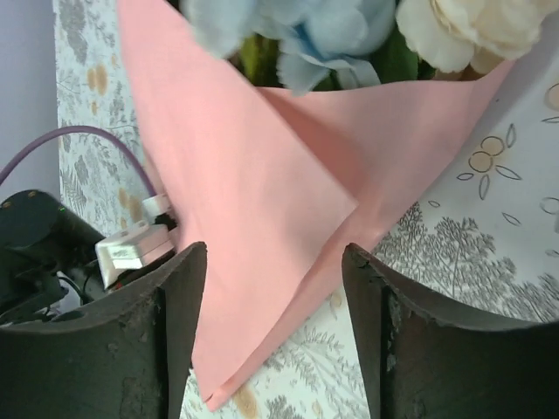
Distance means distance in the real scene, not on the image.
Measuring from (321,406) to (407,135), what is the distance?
0.678ft

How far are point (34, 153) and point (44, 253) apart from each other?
0.51m

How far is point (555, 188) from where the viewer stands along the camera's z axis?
13.3 cm

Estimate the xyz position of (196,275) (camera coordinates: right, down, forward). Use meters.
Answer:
(-0.031, 0.025, 0.131)

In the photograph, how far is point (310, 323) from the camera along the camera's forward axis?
243 mm

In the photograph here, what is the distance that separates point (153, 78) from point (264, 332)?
7.47 inches

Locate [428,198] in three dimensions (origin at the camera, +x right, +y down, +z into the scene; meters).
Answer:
(0.074, -0.006, 0.169)

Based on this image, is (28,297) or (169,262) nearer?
(169,262)

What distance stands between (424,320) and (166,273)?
7.4 centimetres

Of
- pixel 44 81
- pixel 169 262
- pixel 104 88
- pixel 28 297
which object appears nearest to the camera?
pixel 169 262

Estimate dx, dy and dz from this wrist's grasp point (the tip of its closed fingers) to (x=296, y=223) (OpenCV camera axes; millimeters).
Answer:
(11, -11, 23)

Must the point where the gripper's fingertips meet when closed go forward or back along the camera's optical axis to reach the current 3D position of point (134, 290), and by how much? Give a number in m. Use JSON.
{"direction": "back", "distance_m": 0.055}

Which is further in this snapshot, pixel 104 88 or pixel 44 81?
pixel 44 81

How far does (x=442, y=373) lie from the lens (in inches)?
2.44

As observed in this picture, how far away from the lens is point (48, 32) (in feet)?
1.96

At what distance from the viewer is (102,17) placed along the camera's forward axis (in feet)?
1.37

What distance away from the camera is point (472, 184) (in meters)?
0.15

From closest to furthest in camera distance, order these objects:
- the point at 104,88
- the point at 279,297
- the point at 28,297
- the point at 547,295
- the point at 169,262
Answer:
the point at 169,262, the point at 547,295, the point at 279,297, the point at 28,297, the point at 104,88

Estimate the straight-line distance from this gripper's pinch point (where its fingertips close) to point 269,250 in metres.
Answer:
0.05

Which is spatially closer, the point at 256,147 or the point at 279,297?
the point at 256,147

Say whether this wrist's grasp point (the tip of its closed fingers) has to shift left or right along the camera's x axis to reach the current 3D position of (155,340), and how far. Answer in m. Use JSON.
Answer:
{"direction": "left", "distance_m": 0.029}

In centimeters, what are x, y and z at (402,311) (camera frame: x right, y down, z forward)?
(2.9, 2.4, 8.1)

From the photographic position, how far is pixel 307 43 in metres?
0.13

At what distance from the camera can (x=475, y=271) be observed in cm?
15.8

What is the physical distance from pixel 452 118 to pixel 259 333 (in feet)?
0.61

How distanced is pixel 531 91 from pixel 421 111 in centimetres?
4.4

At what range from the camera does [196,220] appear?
0.867 ft
